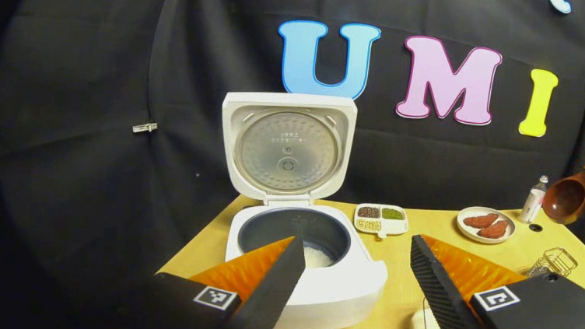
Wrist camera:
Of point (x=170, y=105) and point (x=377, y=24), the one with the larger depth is point (x=170, y=105).
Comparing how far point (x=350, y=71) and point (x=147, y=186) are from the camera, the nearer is point (x=350, y=71).
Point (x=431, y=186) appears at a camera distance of 0.791 metres.
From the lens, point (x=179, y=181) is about 0.996 metres away.
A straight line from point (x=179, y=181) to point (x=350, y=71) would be 0.839 metres long.
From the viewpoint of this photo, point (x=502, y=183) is 0.706 metres away.
